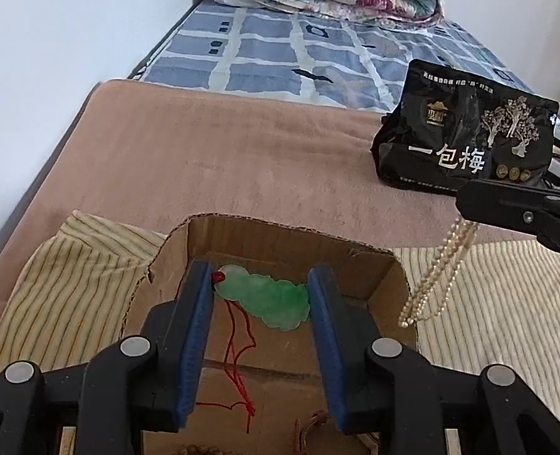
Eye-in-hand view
**Question:** Ranking the point at column 91, row 10 and the point at column 473, row 404 by distance from the camera, which comes out farther?
**Answer:** point at column 91, row 10

**Question:** Tell me how far into the scene the point at column 380, row 244 sits, measured from the camera. Answer in mm. Number only.
**Answer:** 381

**Question:** Say how far the point at column 91, row 10 is from the point at column 518, row 59. Answer in mm. Number only.
**Answer:** 1893

**Question:** quick check: the point at column 5, row 7 or the point at column 437, row 234 closer to cam?
**Answer:** point at column 5, row 7

**Question:** Looking at this photo, would you say the point at column 41, row 313 is nearer to the camera than the point at column 518, row 59? (yes/no)
**Answer:** yes

